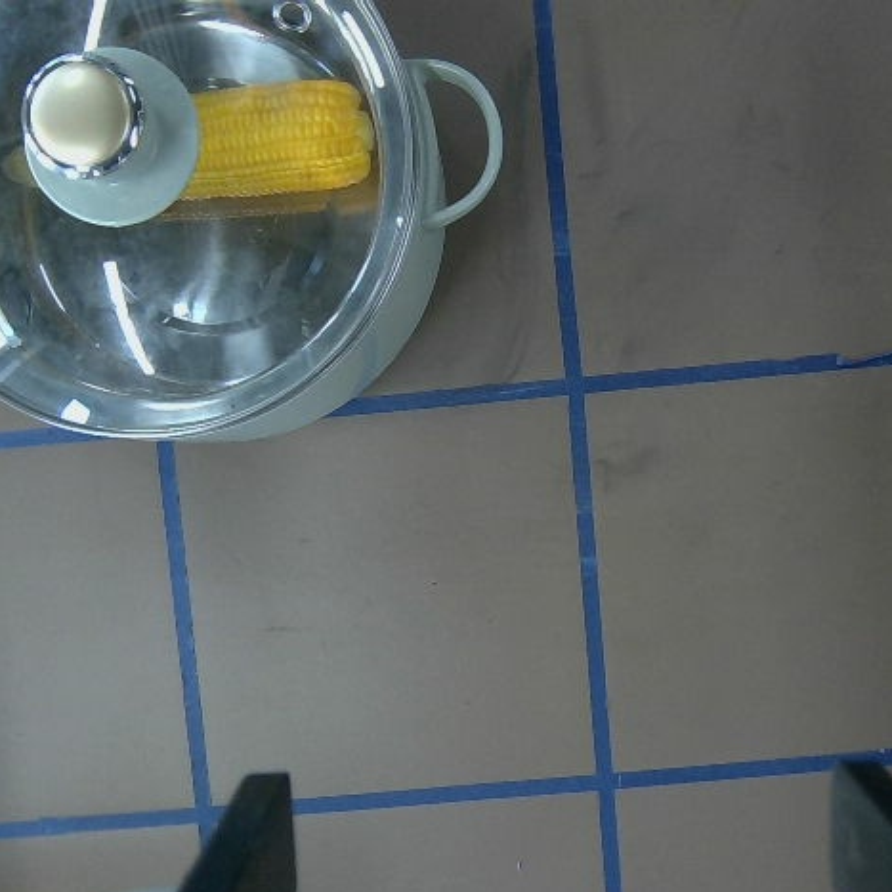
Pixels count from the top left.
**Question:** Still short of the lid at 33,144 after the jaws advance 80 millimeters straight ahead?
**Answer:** yes

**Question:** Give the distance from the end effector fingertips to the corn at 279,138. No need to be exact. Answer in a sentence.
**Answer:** The distance separating the corn at 279,138 from the fingertips is 340 millimeters.

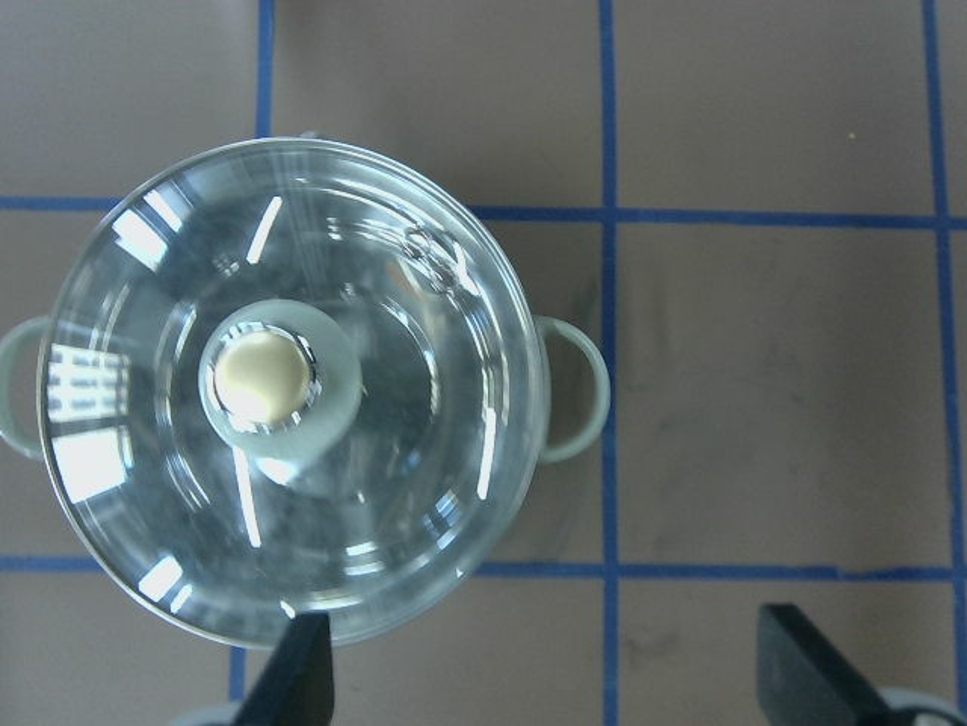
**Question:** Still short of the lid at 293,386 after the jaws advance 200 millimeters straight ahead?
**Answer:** no

